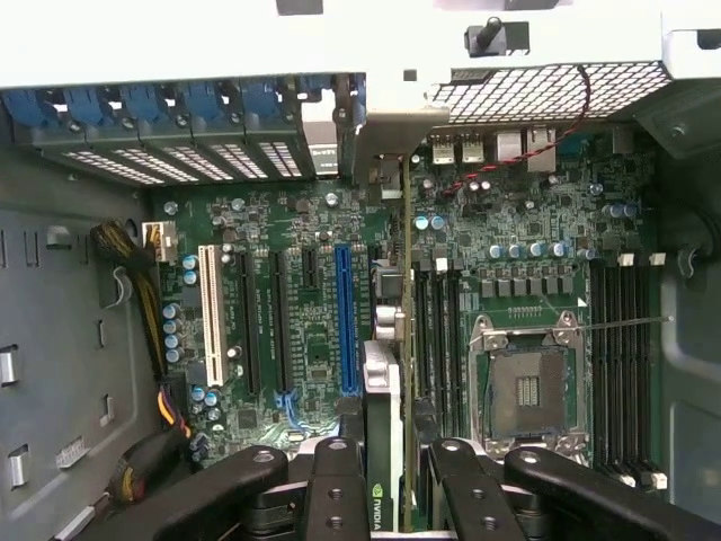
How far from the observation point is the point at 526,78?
16.6 cm

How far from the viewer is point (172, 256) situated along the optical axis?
0.876ft

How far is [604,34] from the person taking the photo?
0.429 feet

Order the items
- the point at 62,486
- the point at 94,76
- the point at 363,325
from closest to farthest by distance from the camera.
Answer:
the point at 94,76 → the point at 62,486 → the point at 363,325

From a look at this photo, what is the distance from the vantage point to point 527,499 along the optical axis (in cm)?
9.3

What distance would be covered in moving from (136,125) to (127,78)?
4.2 centimetres

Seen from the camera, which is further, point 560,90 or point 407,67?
point 560,90

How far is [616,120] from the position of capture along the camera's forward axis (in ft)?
0.801

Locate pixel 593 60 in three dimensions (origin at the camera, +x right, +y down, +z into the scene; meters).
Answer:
(0.070, -0.064, 0.131)

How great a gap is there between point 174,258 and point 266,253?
0.182 ft

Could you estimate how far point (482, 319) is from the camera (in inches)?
11.17

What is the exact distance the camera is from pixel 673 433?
0.936ft

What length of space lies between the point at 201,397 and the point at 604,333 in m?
0.259

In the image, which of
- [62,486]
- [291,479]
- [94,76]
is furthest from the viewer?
[62,486]

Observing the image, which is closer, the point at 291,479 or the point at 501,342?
the point at 291,479

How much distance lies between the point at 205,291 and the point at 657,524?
0.789 ft

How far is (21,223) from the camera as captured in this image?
169 millimetres

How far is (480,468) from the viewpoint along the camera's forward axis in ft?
0.316

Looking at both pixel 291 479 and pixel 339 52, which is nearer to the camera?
pixel 291 479

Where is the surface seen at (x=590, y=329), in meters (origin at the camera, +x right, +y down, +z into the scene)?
(0.150, 0.035, 0.286)

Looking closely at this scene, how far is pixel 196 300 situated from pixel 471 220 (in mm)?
179

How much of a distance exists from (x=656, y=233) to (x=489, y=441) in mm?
173

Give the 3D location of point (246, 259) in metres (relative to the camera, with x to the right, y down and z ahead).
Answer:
(-0.069, -0.010, 0.271)
